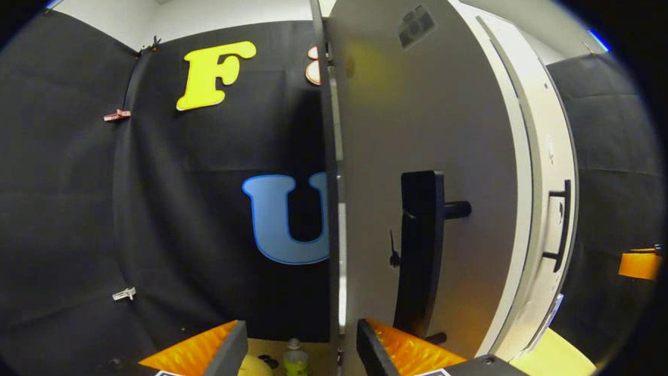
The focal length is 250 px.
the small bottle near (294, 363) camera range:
46.5 centimeters
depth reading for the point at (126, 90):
60.7 centimeters
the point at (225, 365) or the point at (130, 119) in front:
The point at (225, 365)
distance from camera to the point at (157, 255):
63.5 centimeters
